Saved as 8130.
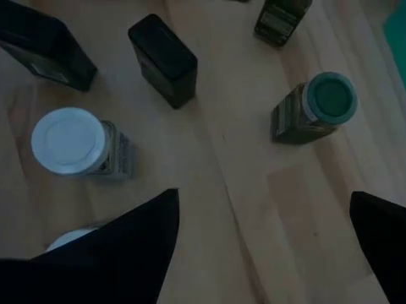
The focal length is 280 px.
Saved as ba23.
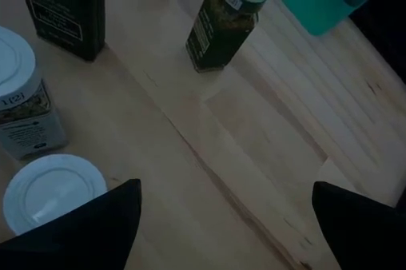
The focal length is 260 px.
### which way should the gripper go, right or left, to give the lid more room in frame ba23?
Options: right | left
right

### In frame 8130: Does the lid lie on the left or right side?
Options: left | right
left

